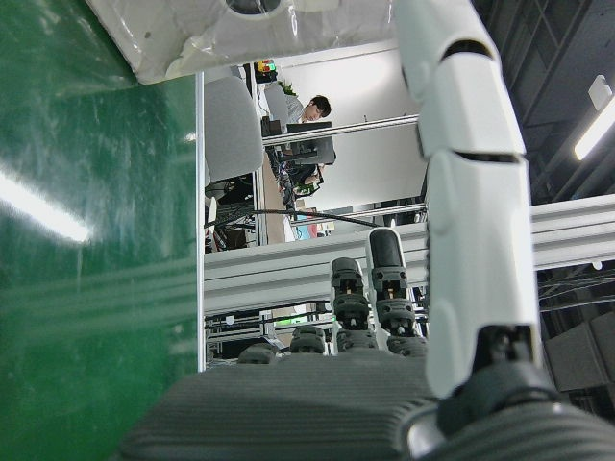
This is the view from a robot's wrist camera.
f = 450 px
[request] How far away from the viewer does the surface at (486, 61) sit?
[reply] 83 millimeters
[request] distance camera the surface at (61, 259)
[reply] 147 millimeters
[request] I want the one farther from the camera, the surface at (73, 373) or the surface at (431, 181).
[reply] The surface at (73, 373)
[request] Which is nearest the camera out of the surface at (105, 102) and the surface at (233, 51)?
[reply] The surface at (105, 102)
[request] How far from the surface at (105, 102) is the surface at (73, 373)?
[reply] 120 millimeters
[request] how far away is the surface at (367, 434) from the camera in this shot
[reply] 74 millimeters
